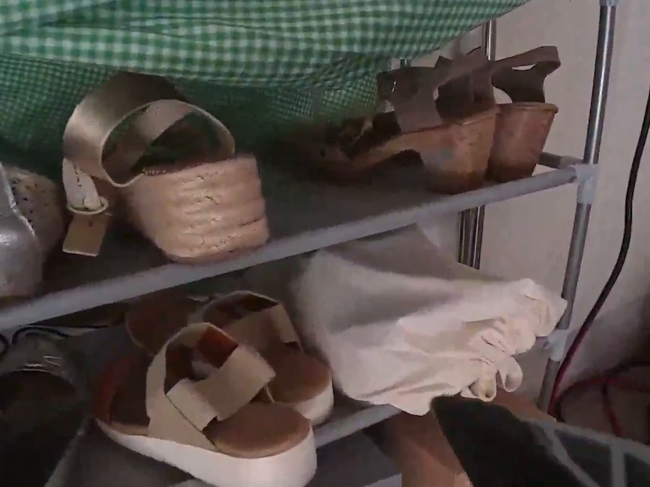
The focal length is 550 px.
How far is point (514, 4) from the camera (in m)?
0.305
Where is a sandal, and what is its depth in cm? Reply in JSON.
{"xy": [207, 425], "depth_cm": 38.2}
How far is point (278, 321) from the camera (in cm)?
49.6
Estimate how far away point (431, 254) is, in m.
0.524
